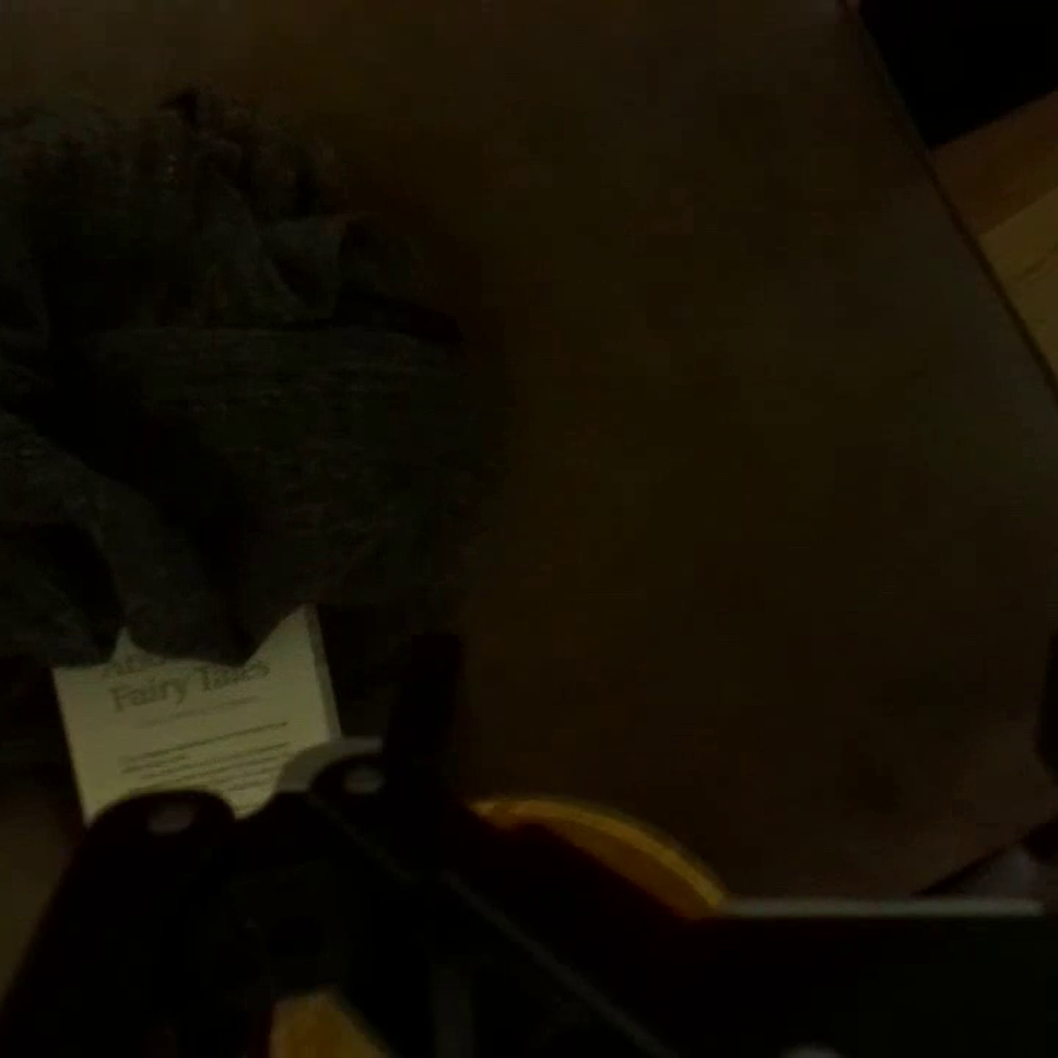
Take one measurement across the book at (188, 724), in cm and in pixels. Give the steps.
Actual size ≈ 13.6 cm
Edges: (67, 742), (335, 703)
Size in pixels = sqrt((335 - 67)^2 + (742 - 703)^2) = 271 px
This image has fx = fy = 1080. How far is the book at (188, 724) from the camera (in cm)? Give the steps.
Distance from the camera = focal length * actual size / size in pixels = 1080 * 13.6 / 271 = 54.2 cm
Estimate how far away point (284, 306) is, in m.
0.514
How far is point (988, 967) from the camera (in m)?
0.090
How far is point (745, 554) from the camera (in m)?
0.649
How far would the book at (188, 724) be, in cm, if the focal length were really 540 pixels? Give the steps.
Distance from the camera = focal length * actual size / size in pixels = 540 * 13.6 / 271 = 27.1 cm
